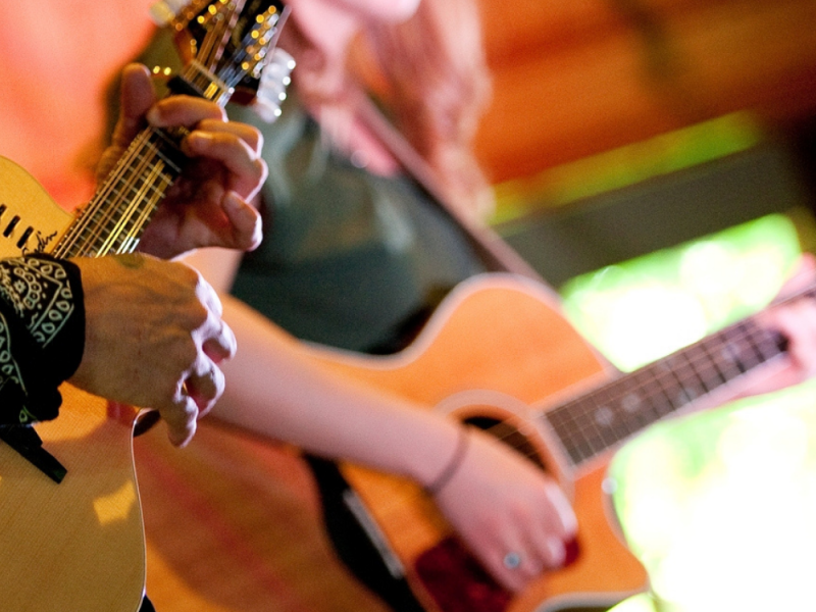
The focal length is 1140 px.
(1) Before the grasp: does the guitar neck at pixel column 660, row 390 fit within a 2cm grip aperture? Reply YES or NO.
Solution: NO
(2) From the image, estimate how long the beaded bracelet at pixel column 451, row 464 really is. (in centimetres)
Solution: 6.4cm
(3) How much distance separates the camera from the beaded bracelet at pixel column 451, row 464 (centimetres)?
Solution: 99.1cm
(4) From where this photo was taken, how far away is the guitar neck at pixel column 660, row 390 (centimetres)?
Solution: 110.6cm
